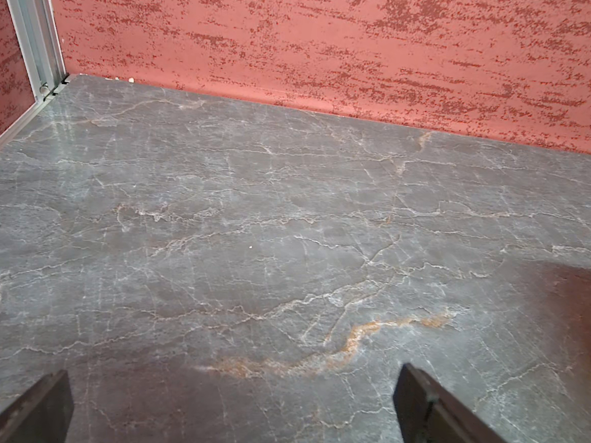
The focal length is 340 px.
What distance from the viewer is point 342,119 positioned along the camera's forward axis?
0.422m

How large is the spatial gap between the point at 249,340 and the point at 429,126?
0.392 meters

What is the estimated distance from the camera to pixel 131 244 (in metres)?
0.235

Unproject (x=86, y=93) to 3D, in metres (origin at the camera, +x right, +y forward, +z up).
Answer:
(-0.240, 0.347, 0.137)

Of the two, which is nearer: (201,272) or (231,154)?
(201,272)

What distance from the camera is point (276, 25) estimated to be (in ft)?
1.269

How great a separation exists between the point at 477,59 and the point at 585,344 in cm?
29.8

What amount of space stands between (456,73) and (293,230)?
0.303 m

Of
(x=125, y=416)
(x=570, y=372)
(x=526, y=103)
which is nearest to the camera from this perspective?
(x=125, y=416)

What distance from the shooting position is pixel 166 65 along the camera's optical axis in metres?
0.409

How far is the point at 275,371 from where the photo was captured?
20.6 centimetres

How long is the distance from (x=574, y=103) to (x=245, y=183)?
16.89 inches

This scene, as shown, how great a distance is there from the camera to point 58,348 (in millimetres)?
178

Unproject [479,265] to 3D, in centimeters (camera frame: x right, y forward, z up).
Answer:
(14.1, 30.6, -3.0)

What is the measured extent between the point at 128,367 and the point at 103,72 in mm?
384

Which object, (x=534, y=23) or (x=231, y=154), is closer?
(x=231, y=154)

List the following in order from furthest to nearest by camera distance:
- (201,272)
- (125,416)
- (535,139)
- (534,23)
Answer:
(535,139) → (534,23) → (201,272) → (125,416)

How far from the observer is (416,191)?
35.6 centimetres

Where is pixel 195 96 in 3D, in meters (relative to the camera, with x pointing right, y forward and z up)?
(-0.122, 0.390, 0.142)

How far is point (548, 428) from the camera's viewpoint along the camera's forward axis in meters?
0.228

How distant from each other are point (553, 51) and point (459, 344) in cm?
36.2

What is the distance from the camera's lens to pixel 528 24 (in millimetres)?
410

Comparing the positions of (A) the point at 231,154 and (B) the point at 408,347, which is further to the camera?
(A) the point at 231,154
